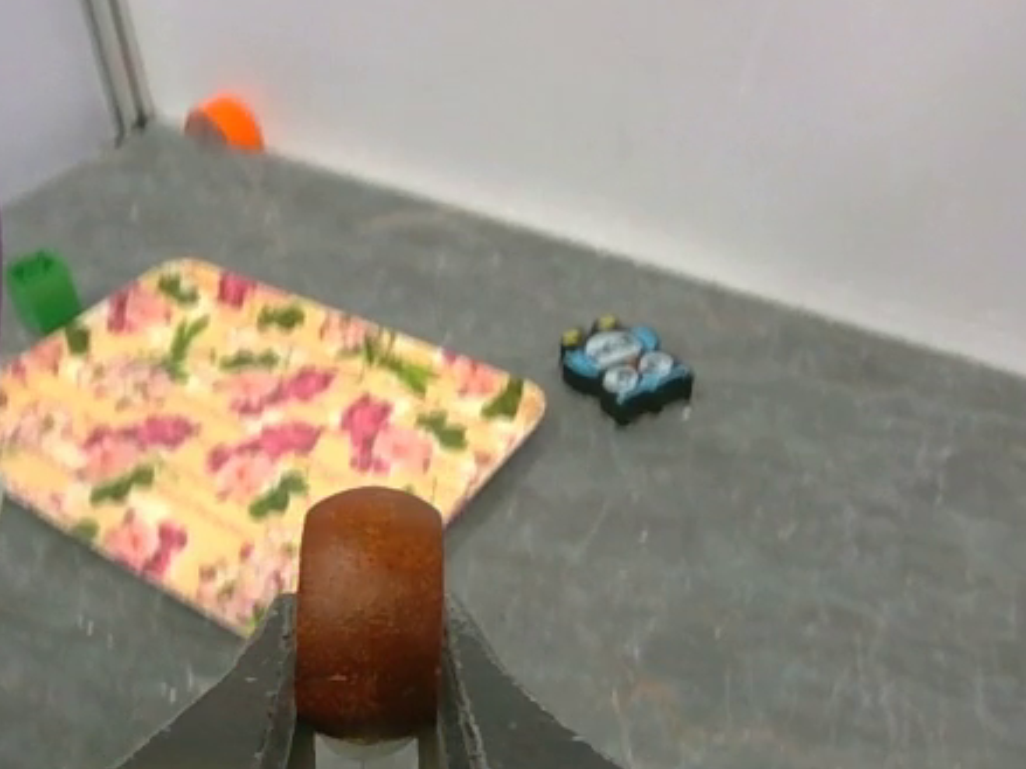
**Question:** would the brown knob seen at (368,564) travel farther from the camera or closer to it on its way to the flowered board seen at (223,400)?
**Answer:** farther

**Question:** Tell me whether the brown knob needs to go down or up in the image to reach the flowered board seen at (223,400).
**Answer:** up

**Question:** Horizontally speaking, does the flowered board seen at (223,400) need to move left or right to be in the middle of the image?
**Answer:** right

